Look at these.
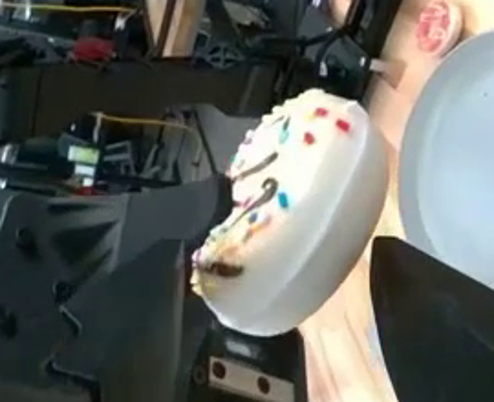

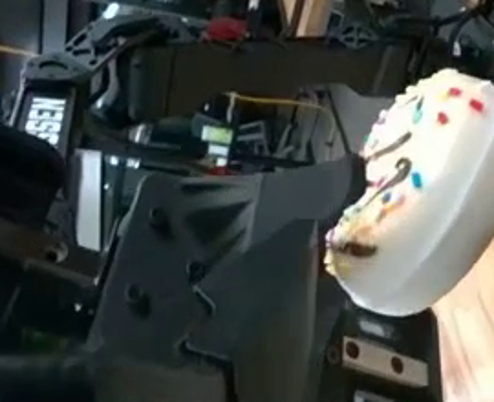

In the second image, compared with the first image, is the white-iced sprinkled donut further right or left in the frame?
right
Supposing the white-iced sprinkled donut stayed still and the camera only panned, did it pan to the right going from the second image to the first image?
yes
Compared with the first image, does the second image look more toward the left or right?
left
